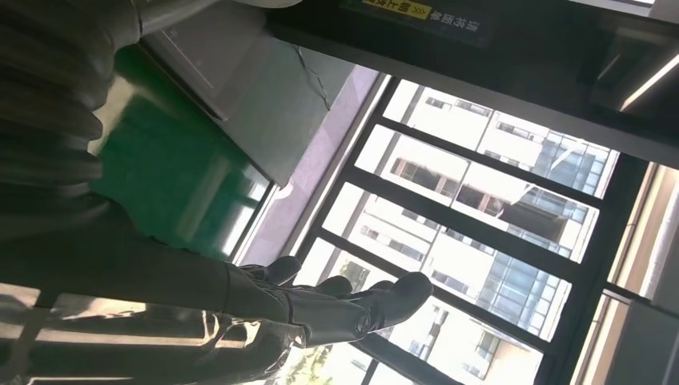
### Is the camera closer to pixel (x=555, y=265) than to pixel (x=400, y=23)?
a. No
b. Yes
a

### Is the camera closer to pixel (x=610, y=236) than to pixel (x=485, y=33)?
a. Yes
b. No
b

### Is the camera closer to pixel (x=600, y=259) than to pixel (x=585, y=119)?
a. No
b. Yes
a

### What is the distance between the camera and pixel (x=177, y=50)?
a. 380 mm
b. 1582 mm
c. 984 mm
d. 612 mm
a

